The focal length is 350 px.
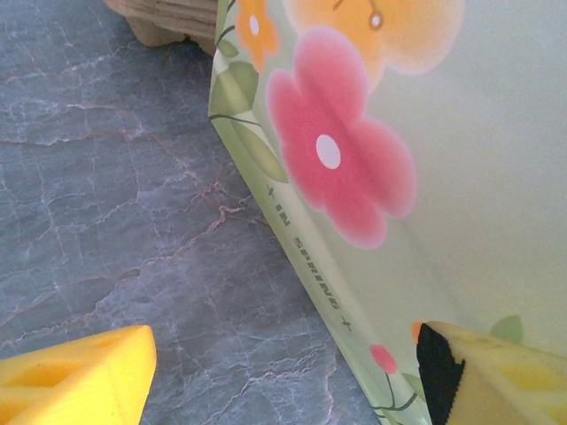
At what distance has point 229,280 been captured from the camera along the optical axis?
7.35 inches

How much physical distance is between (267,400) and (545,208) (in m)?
0.152

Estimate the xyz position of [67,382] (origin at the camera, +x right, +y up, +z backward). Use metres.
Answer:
(-0.039, -0.031, -0.064)

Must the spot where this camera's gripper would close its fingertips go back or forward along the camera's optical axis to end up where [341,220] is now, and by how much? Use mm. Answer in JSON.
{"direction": "forward", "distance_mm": 34}

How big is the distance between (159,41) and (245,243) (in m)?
0.136

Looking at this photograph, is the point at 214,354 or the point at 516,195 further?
the point at 214,354

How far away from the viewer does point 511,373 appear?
69 millimetres

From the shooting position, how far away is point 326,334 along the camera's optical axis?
0.630 feet

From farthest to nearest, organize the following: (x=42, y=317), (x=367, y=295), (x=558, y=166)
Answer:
(x=42, y=317) > (x=367, y=295) > (x=558, y=166)

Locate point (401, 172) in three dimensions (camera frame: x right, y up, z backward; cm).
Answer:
(3.4, 1.1, -9.7)

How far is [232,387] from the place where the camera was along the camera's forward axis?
0.562 ft

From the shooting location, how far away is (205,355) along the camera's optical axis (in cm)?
17.3

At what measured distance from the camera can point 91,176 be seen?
0.604 ft

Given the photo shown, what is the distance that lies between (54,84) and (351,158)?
0.589 feet

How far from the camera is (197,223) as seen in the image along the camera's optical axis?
19.2cm

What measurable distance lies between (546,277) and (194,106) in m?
0.194

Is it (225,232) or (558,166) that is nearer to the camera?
(558,166)

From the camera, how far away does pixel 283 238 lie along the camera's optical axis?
184mm

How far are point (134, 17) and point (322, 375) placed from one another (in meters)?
0.208

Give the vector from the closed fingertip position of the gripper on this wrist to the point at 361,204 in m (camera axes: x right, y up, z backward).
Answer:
(0.026, 0.038, -0.023)

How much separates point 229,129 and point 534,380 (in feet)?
0.494

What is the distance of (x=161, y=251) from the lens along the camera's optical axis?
0.597ft

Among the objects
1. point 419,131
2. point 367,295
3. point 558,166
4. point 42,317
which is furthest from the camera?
point 42,317

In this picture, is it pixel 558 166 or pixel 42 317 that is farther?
pixel 42 317

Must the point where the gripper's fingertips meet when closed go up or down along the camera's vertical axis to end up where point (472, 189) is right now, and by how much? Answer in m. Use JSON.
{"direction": "up", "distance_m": 0.040}

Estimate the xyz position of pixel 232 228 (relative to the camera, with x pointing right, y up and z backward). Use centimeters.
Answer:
(-2.6, -0.9, -19.6)

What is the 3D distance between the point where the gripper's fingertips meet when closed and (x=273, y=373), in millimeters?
97
